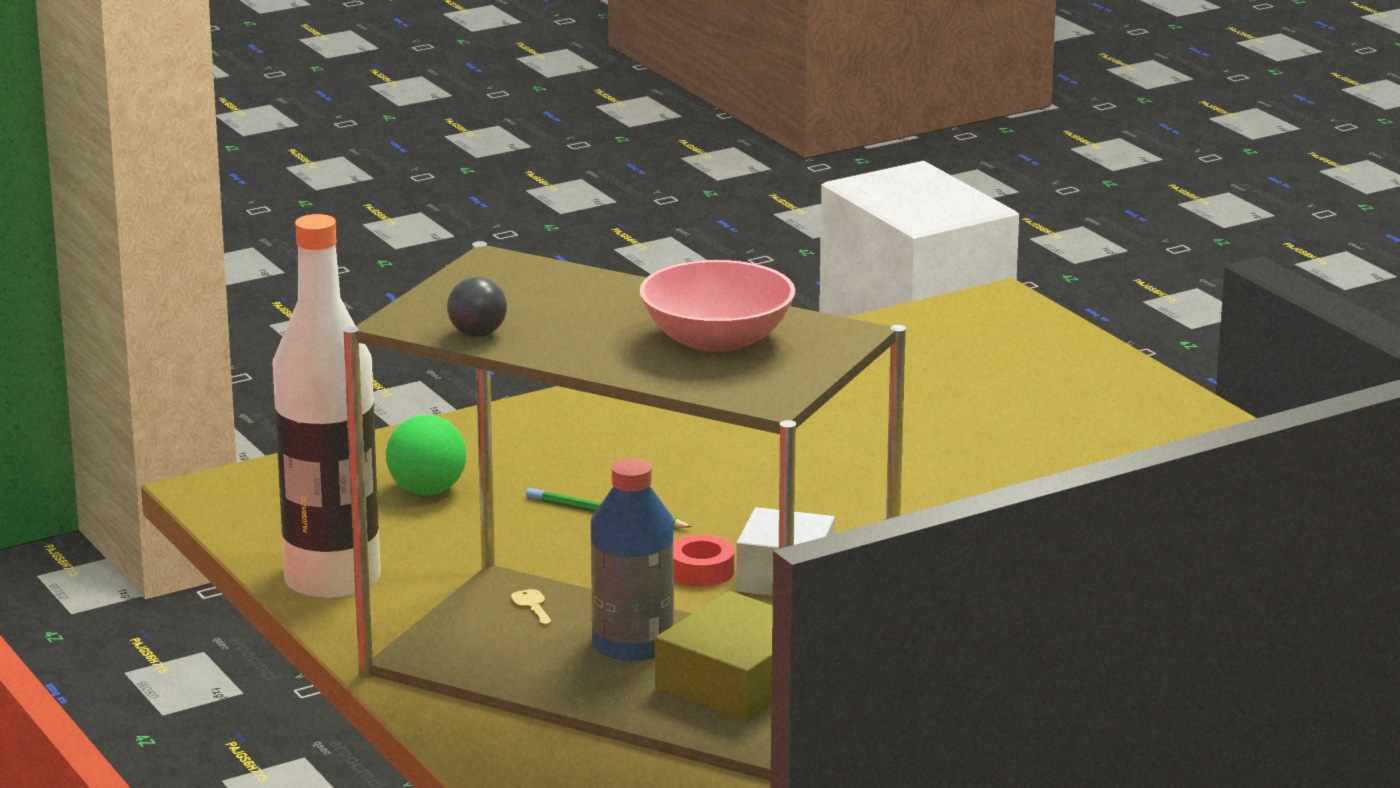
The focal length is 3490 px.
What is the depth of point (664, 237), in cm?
547.3
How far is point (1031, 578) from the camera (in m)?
2.034
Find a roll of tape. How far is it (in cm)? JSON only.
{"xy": [703, 560], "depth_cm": 274.4}
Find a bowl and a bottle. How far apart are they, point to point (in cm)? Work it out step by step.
Bowl: pixel (717, 303), depth ≈ 251.4 cm
Bottle: pixel (631, 565), depth ≈ 258.2 cm
Difference across the image ≈ 20.2 cm
Depth difference = 258.2 - 251.4 = 6.8 cm
Distance = sqrt(difference across the image^2 + depth difference^2) = sqrt(20.2^2 + 6.8^2) = 21.3 cm
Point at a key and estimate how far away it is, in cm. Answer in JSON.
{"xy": [532, 603], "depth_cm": 269.2}
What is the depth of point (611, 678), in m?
2.592
